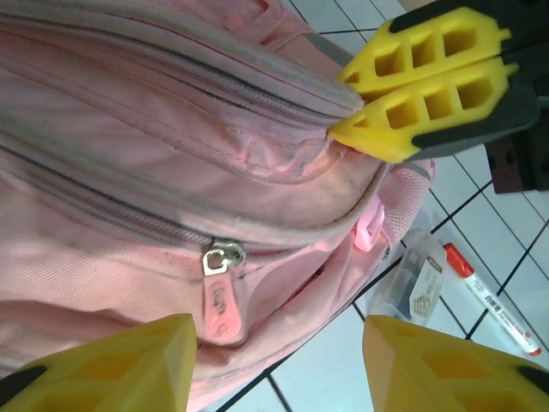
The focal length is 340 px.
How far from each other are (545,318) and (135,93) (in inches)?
19.98

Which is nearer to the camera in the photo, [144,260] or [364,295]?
[144,260]

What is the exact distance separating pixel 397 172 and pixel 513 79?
0.164 metres

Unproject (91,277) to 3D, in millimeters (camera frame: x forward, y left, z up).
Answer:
(111, 60, -23)

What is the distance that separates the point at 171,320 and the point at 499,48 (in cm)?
13.5

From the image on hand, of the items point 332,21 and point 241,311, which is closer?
point 241,311

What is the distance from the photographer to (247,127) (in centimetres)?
12.0

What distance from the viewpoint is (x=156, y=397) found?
2.53 inches

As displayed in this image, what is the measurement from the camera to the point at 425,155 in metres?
0.144

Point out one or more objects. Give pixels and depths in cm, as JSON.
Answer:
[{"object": "backpack", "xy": [128, 111], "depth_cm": 11.5}]

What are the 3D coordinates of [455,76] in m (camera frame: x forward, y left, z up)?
(0.121, -0.065, 0.047)

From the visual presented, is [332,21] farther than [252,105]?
Yes

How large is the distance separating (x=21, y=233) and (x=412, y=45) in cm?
15.1

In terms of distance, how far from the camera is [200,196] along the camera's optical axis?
11.1 centimetres

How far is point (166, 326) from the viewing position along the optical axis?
0.082 metres

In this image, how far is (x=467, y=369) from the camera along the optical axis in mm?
70

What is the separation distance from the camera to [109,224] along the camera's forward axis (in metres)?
0.108

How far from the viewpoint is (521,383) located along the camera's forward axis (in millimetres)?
60
